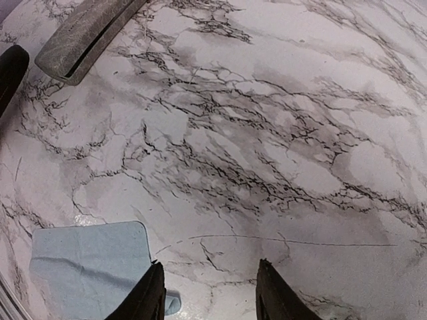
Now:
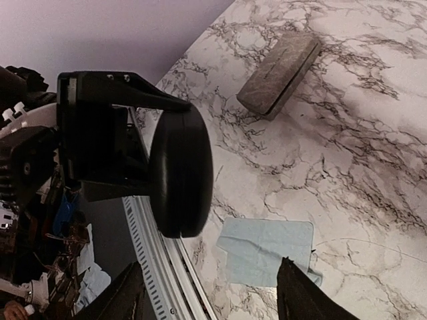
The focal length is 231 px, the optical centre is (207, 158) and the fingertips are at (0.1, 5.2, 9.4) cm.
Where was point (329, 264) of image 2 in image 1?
[183, 276]
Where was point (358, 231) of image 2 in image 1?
[214, 223]
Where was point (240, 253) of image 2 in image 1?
[61, 278]
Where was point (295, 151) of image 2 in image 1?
[106, 121]
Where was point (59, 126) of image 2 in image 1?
out of view
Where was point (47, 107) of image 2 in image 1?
out of view
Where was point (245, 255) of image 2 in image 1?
[67, 281]
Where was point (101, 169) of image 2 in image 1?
out of view
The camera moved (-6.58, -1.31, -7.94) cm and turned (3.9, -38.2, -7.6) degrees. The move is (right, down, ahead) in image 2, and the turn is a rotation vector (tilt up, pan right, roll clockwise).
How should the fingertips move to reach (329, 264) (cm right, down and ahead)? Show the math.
In image 1: (183, 276)
Lens distortion: too large to triangulate
Estimated depth: about 21.8 cm
Right of the camera: about 13.8 cm
Down from the camera: about 12.0 cm
From the fingertips = (right, down, depth) - fingertips = (13.8, 12.0, 21.8) - (0.1, 5.2, 9.4) = (13.7, 6.8, 12.4) cm
Would closing now pinch that exact spot? no
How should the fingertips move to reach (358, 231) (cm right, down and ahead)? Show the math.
In image 1: (214, 223)
Lens distortion: too large to triangulate
Estimated depth: about 21.0 cm
Right of the camera: about 16.8 cm
Down from the camera: about 8.1 cm
From the fingertips = (right, down, depth) - fingertips = (16.8, 8.1, 21.0) - (0.1, 5.2, 9.4) = (16.7, 2.9, 11.6) cm
Would closing now pinch that exact spot? no
